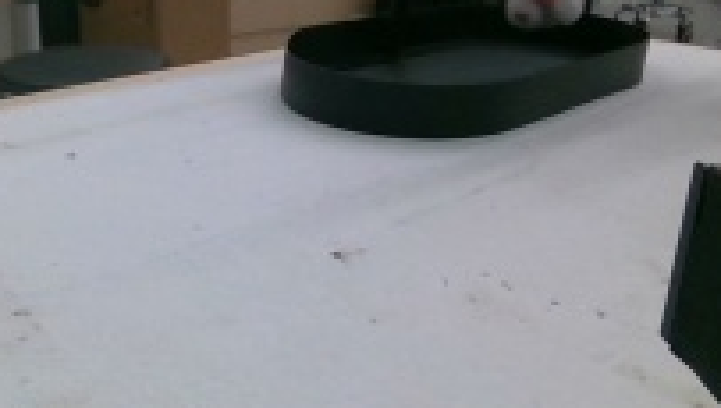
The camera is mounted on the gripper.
The nearer to the camera, of the spot at 246,356 and the spot at 488,211, is the spot at 246,356.
The vector from the spot at 488,211 to the spot at 282,239 has a length of 9.4 cm.
The vector from the spot at 598,26 to the spot at 367,179 has a length of 33.4 cm.
